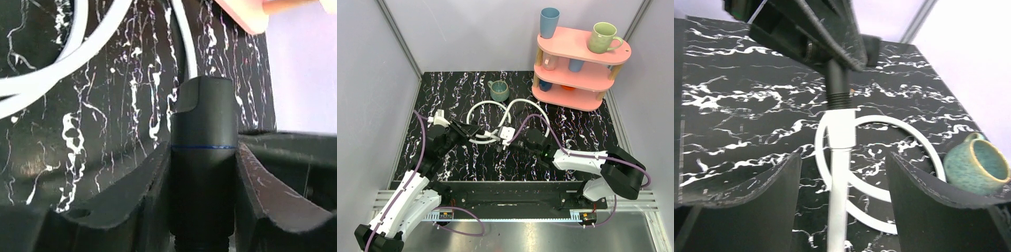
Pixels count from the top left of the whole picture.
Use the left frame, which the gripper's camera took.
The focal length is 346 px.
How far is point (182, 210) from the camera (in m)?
0.12
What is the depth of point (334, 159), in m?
0.22
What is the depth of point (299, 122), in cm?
86.5
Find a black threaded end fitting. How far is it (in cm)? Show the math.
Pixel: (202, 249)
Opposite edges: (175, 248), (228, 249)
Size in the image = √((228 - 175)² + (249 - 248)²) = 53 px
Real size ≈ 1.8 cm
Distance from the camera = focal length × real size / size in the image = 346 × 1.8 / 53 = 11.8 cm
